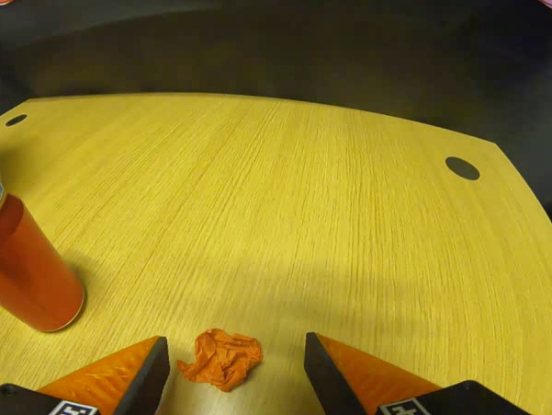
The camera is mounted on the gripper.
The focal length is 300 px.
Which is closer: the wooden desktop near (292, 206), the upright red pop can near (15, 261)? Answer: upright red pop can
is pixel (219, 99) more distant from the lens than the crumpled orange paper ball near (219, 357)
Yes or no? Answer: yes
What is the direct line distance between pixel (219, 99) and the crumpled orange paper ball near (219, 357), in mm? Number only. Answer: 428
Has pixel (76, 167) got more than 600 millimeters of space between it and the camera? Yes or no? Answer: no
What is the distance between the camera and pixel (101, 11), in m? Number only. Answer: 0.316
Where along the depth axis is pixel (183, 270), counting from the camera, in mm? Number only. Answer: 201
